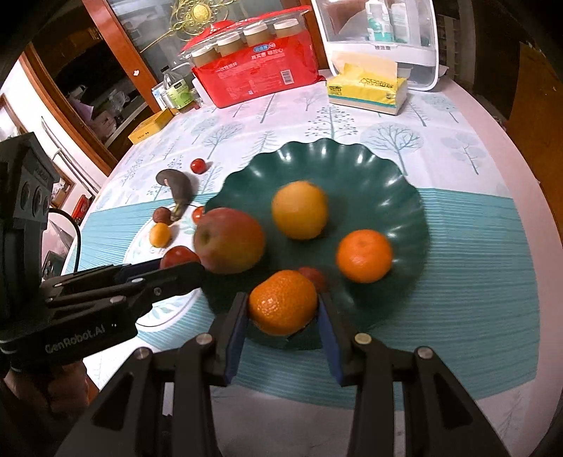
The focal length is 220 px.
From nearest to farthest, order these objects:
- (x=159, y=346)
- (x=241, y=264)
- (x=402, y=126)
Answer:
(x=241, y=264) < (x=159, y=346) < (x=402, y=126)

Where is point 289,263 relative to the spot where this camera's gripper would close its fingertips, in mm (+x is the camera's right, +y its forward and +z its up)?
(5, 77, 16)

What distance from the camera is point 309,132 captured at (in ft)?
1.032

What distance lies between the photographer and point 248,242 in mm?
182

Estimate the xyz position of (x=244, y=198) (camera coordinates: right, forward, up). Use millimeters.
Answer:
(-47, 262, 55)

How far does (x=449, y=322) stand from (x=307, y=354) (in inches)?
5.20

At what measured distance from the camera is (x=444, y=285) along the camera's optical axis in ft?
0.506

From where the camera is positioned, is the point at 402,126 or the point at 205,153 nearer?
the point at 402,126

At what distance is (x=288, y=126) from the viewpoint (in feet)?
1.116

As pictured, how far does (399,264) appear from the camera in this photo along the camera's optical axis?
0.161m

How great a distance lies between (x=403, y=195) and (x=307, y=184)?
0.327ft

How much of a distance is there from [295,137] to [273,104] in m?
0.173

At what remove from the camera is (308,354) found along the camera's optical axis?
0.543 ft

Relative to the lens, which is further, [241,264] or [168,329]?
[168,329]

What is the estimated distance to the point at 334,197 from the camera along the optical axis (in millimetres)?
229

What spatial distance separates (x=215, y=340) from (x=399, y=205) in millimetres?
197

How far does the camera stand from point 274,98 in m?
0.427

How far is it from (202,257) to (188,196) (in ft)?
0.537

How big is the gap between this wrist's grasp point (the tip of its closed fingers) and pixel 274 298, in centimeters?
2.5

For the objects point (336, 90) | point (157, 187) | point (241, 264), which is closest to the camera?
point (241, 264)

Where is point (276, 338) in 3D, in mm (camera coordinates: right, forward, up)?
(-5, 156, -75)

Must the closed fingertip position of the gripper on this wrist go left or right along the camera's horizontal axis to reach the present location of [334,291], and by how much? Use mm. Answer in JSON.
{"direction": "right", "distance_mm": 44}

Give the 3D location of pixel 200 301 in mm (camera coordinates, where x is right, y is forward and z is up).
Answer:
(-91, 221, -66)

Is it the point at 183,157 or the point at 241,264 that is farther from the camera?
the point at 183,157

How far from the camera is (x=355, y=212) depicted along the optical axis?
8.34 inches

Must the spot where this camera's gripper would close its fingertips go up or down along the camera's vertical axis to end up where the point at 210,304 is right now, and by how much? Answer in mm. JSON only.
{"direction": "down", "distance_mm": 21}

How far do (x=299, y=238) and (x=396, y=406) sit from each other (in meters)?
0.176
